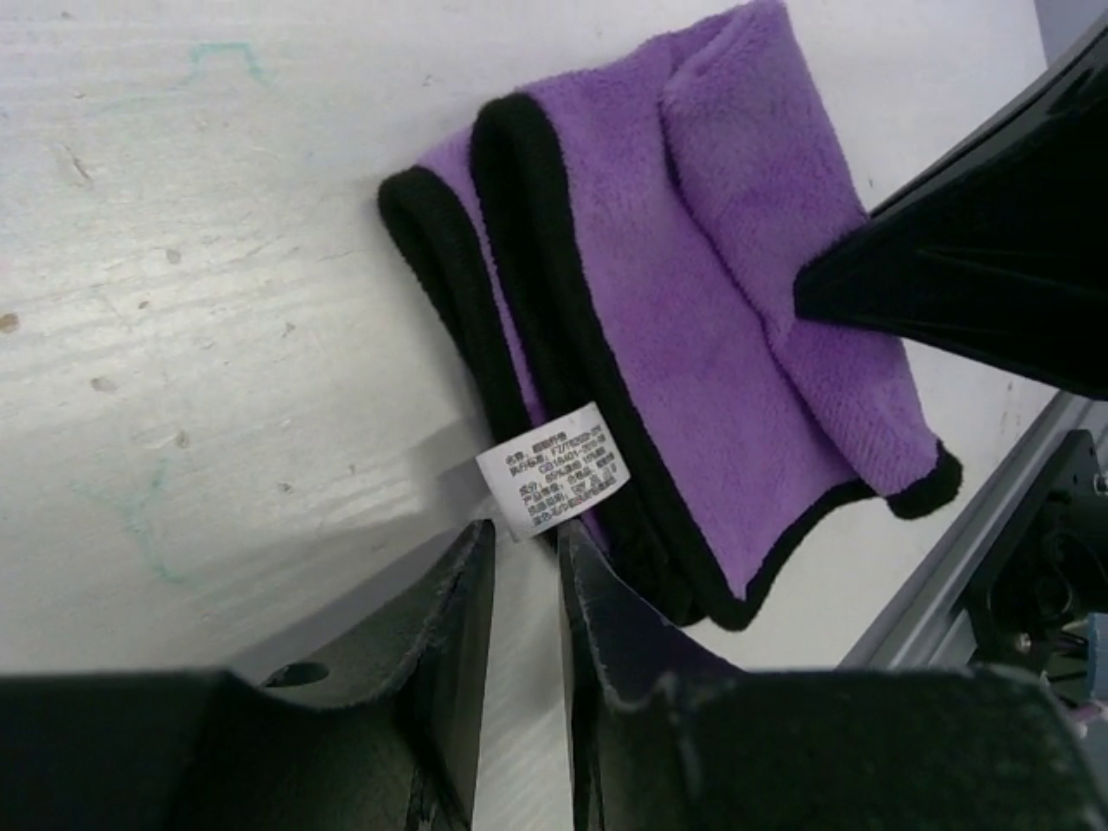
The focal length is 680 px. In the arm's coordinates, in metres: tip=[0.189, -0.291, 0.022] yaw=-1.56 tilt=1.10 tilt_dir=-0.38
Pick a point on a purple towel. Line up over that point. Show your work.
Purple towel: pixel (610, 241)
Spot straight below the gripper: (528, 532)
Error right in the picture ≈ 0.021 m
Error up in the picture ≈ 0.070 m
Picture right, in the arm's axes = (cos(yaw), sin(yaw)) = (cos(-1.56), sin(-1.56)) = (0.011, -1.000)
Picture up, in the arm's axes = (-sin(yaw), cos(yaw)) = (1.000, 0.011)
Move = error right * picture right + error up * picture up = 0.021 * (0.011, -1.000) + 0.070 * (1.000, 0.011) = (0.070, -0.020) m
New position = tip + move = (0.189, -0.291) + (0.070, -0.020) = (0.259, -0.311) m
Length of the move = sqrt(0.070^2 + (-0.020)^2) = 0.073 m
Lined up before moving (within 0.02 m)? 0.073 >= 0.02, so no
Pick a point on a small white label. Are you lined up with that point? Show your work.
Small white label: pixel (560, 468)
Spot straight below the gripper: (528, 532)
Error right in the picture ≈ 0.006 m
Error up in the picture ≈ 0.014 m
Picture right, in the arm's axes = (cos(yaw), sin(yaw)) = (cos(-1.56), sin(-1.56)) = (0.011, -1.000)
Picture up, in the arm's axes = (-sin(yaw), cos(yaw)) = (1.000, 0.011)
Move = error right * picture right + error up * picture up = 0.006 * (0.011, -1.000) + 0.014 * (1.000, 0.011) = (0.014, -0.006) m
New position = tip + move = (0.189, -0.291) + (0.014, -0.006) = (0.203, -0.297) m
Length of the move = sqrt(0.014^2 + (-0.006)^2) = 0.015 m
Lined up (within 0.02 m)? 0.015 < 0.02, so yes
